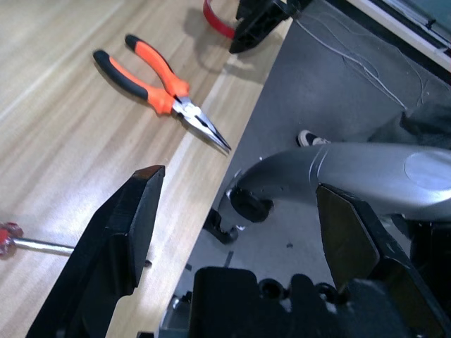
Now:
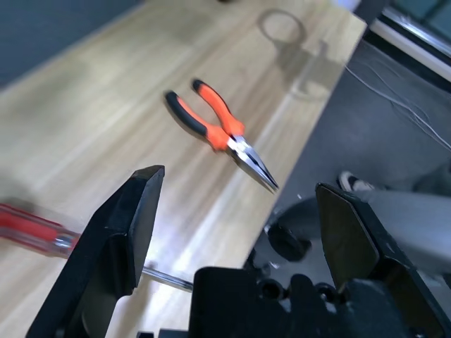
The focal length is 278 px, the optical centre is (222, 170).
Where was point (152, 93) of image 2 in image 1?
[79, 53]
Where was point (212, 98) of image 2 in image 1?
[151, 56]
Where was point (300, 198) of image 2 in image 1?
[261, 160]
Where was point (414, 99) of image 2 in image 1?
[363, 53]
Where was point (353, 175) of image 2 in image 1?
[311, 133]
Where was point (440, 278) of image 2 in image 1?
[389, 220]
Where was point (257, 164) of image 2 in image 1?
[207, 126]
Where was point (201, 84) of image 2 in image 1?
[138, 41]
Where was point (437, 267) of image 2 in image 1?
[388, 211]
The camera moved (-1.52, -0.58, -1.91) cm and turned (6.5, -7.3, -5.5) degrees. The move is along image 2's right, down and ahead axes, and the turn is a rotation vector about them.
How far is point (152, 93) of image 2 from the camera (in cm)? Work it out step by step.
In image 1: (79, 53)
Lens distortion: small
Without the rotation = (79, 53) rotated by (-6.5, 7.3, 5.5) degrees = (135, 83)
Parallax in x = 135 - 152 = -17 px
Pixels from centre = 135 - 222 = -87 px
Depth = (focal length · move right - pixels from centre · move ahead) / parallax = (278 · (-1.52) - (-87) · (-1.91)) / (-17) = (-422.56 - 166.17) / (-17) = -588.73 / (-17) = 34.6 cm
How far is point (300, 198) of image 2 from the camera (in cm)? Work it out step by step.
In image 1: (261, 160)
Lens distortion: small
Without the rotation = (261, 160) rotated by (-6.5, 7.3, 5.5) degrees = (297, 197)
Parallax in x = 297 - 300 = -3 px, too small to triangulate
Depth ≈ 105.6 cm
